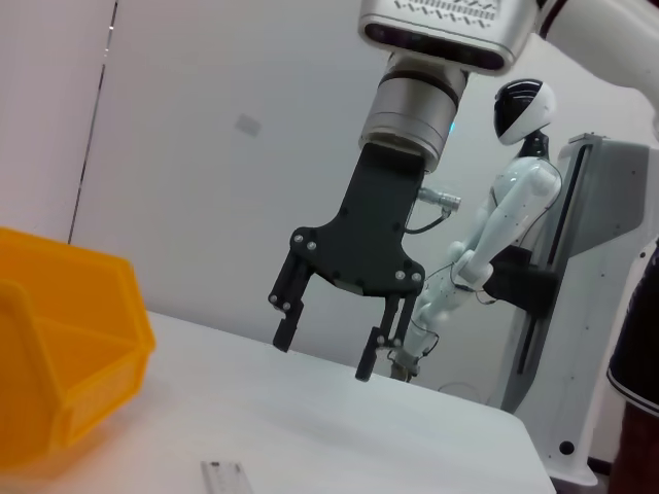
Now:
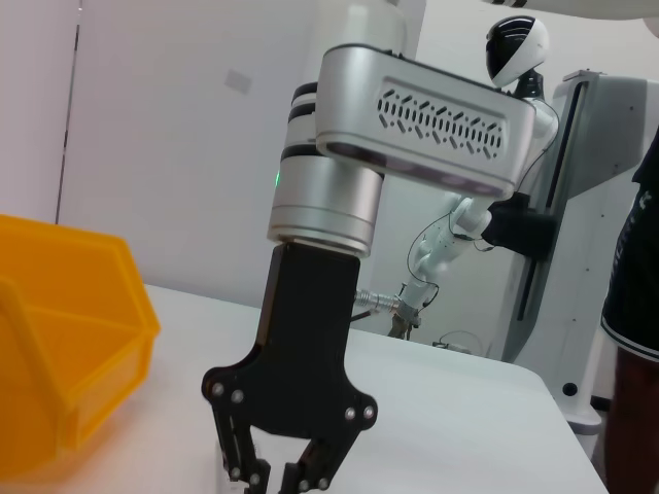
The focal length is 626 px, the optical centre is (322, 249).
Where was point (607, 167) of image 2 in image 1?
[608, 227]
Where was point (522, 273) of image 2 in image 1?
[523, 327]
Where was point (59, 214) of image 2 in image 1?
[71, 240]
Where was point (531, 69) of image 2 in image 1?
[537, 130]
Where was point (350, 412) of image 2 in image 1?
moved
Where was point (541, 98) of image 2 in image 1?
[545, 158]
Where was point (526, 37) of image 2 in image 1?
[533, 99]
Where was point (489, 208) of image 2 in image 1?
[491, 261]
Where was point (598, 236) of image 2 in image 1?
[599, 295]
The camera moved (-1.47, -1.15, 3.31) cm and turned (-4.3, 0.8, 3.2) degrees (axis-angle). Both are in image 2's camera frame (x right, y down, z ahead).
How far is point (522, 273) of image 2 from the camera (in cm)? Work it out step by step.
Same point in image 1: (523, 327)
Lens distortion: small
With the camera's turn undone = (523, 327) rotated by (4.3, -0.8, -3.2) degrees = (515, 268)
Parallax in x = 515 - 522 = -7 px, too small to triangulate
Depth by eye ≈ 197.4 cm
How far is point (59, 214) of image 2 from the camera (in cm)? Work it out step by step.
Same point in image 1: (71, 240)
Lens distortion: small
With the camera's turn undone = (71, 240) rotated by (4.3, -0.8, -3.2) degrees = (59, 207)
Parallax in y = 207 - 214 = -7 px, too small to triangulate
Depth by eye ≈ 78.5 cm
